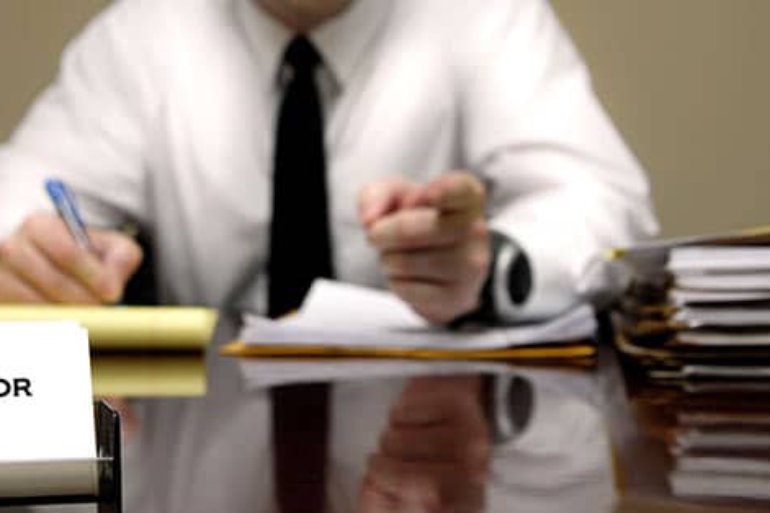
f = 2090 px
Question: Find the distance between the blue pen near x=69, y=211 and the camera. Tell me briefly.
Answer: About 1.4 m from the camera.

Question: Check whether the blue pen near x=69, y=211 measures more than 0.03 m from side to side. (yes/no)
Answer: No.

